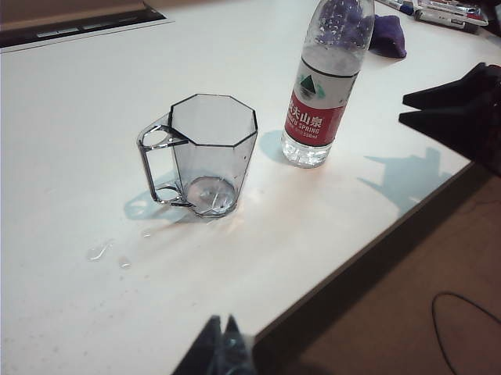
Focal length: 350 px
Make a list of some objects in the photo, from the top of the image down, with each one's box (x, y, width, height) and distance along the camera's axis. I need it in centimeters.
plastic water bottle: [282, 0, 92, 168], 32.7 cm
marker pen: [414, 9, 64, 24], 83.0 cm
purple cloth: [369, 16, 38, 43], 67.5 cm
clear plastic mug: [137, 94, 121, 123], 36.0 cm

